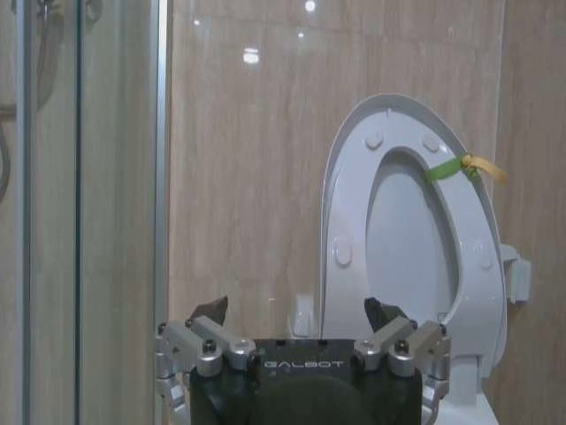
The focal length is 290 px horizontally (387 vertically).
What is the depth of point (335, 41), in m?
0.898
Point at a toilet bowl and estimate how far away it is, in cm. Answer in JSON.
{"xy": [409, 241], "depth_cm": 65.0}
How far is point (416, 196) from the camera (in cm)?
66.0
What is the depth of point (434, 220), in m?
0.653
